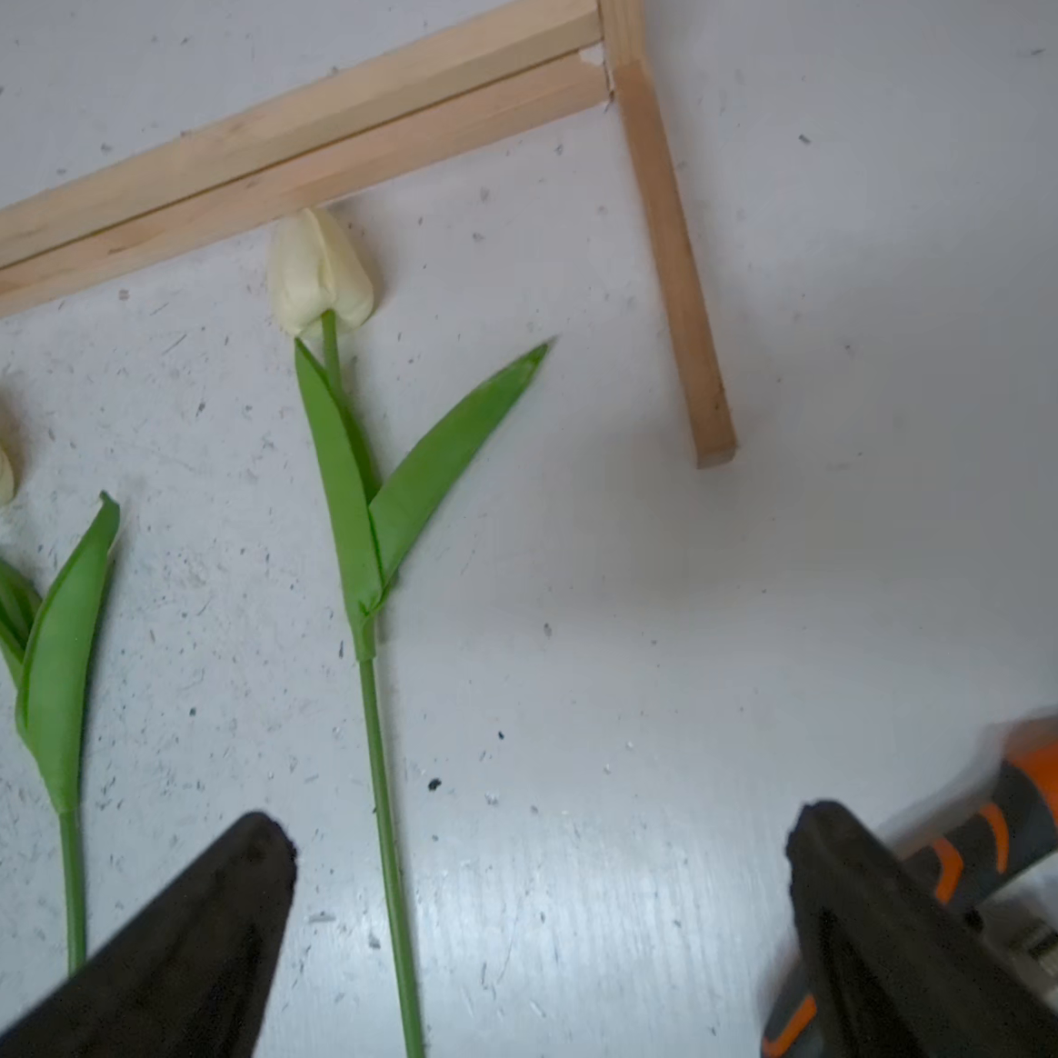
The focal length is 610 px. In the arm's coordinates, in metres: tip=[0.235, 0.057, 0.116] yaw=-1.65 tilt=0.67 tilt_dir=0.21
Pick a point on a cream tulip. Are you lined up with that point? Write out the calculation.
Cream tulip: at (317, 279)
Spot straight below the gripper: (606, 725)
Error right in the image ≈ -0.099 m
Error up in the image ≈ 0.145 m
Image right, in the arm's axes = (cos(yaw), sin(yaw)) = (cos(-1.65), sin(-1.65)) = (-0.079, -0.997)
Image up, in the arm's axes = (-sin(yaw), cos(yaw)) = (0.997, -0.079)
Move = error right × image right + error up × image up = -0.099 × (-0.079, -0.997) + 0.145 × (0.997, -0.079) = (0.152, 0.087) m
New position = tip + move = (0.235, 0.057) + (0.152, 0.087) = (0.387, 0.144) m
Length of the move = √(0.152² + 0.087²) = 0.175 m
Lined up (within 0.02 m)? 0.175 ≥ 0.02, so no
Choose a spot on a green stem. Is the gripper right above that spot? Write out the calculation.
Green stem: at (365, 665)
Spot straight below the gripper: (606, 725)
Error right in the image ≈ -0.085 m
Error up in the image ≈ 0.017 m
Image right, in the arm's axes = (cos(yaw), sin(yaw)) = (cos(-1.65), sin(-1.65)) = (-0.079, -0.997)
Image up, in the arm's axes = (-sin(yaw), cos(yaw)) = (0.997, -0.079)
Move = error right × image right + error up × image up = -0.085 × (-0.079, -0.997) + 0.017 × (0.997, -0.079) = (0.024, 0.083) m
New position = tip + move = (0.235, 0.057) + (0.024, 0.083) = (0.259, 0.140) m
Length of the move = √(0.024² + 0.083²) = 0.086 m
Lined up (within 0.02 m)? 0.086 ≥ 0.02, so no
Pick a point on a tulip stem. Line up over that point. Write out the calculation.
Tulip stem: at (69, 817)
Spot straight below the gripper: (606, 725)
Error right in the image ≈ -0.214 m
Error up in the image ≈ -0.041 m
Image right, in the arm's axes = (cos(yaw), sin(yaw)) = (cos(-1.65), sin(-1.65)) = (-0.079, -0.997)
Image up, in the arm's axes = (-sin(yaw), cos(yaw)) = (0.997, -0.079)
Move = error right × image right + error up × image up = -0.214 × (-0.079, -0.997) + (-0.041) × (0.997, -0.079) = (-0.024, 0.217) m
New position = tip + move = (0.235, 0.057) + (-0.024, 0.217) = (0.211, 0.274) m
Length of the move = √((-0.024)² + 0.217²) = 0.218 m
Lined up before the move (within 0.02 m)? 0.218 ≥ 0.02, so no
